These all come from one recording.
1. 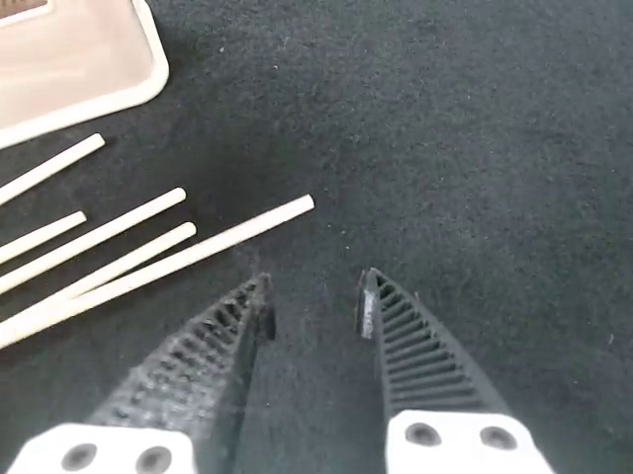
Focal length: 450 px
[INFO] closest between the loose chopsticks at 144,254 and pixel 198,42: The loose chopsticks at 144,254.
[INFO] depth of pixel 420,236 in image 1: 18.3 centimeters.
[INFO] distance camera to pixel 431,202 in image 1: 18.8 centimeters.
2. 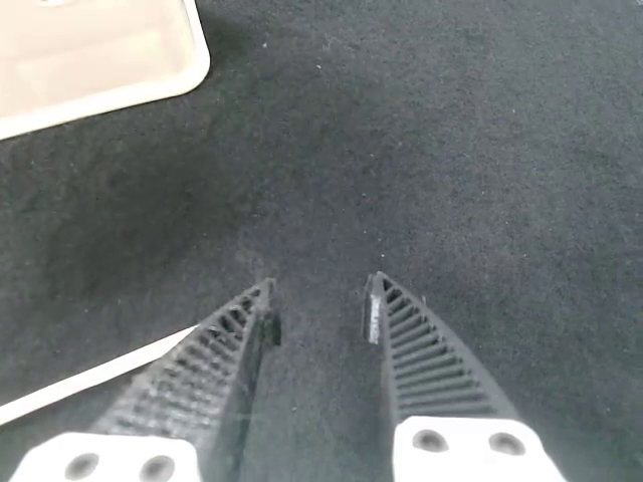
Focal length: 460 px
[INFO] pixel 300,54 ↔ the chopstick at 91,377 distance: 16.6 centimeters.
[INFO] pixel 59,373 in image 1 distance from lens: 17.1 centimeters.
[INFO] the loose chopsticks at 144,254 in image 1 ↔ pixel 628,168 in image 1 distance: 20.6 centimeters.
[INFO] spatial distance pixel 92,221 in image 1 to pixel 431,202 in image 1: 14.4 centimeters.
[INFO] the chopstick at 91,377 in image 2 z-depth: 16.8 centimeters.
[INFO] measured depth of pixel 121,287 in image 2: 18.1 centimeters.
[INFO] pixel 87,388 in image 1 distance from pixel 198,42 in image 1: 16.5 centimeters.
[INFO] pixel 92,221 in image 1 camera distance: 19.2 centimeters.
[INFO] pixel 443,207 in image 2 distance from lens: 19.0 centimeters.
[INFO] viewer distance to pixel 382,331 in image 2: 11.7 centimeters.
